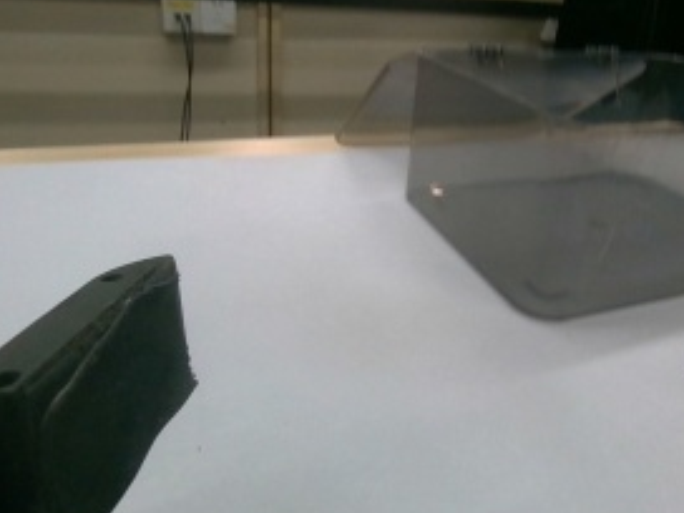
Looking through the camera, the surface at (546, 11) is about 52.4 in away.
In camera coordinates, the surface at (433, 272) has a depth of 11.6 in.
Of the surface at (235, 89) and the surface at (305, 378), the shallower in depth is the surface at (305, 378).
